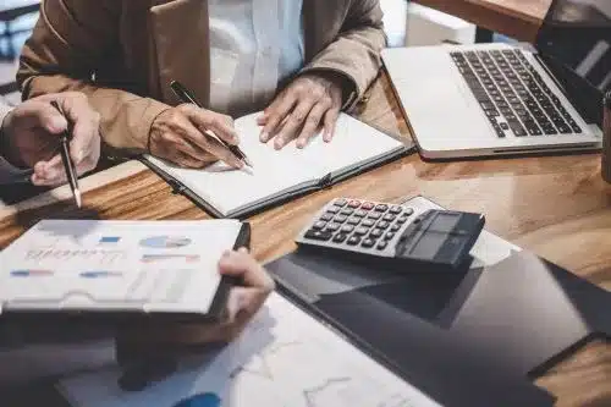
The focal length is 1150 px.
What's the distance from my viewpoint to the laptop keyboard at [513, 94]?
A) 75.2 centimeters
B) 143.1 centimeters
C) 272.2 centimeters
B)
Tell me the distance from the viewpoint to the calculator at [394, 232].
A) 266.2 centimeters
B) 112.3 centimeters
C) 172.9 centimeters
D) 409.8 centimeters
B)
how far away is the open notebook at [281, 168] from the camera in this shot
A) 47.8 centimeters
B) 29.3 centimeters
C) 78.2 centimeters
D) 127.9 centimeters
D)
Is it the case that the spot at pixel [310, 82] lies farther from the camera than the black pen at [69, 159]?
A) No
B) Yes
B)
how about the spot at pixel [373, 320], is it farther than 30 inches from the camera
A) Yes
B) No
A)
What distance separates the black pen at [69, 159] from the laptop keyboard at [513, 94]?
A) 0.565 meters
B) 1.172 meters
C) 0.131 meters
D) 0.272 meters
A)
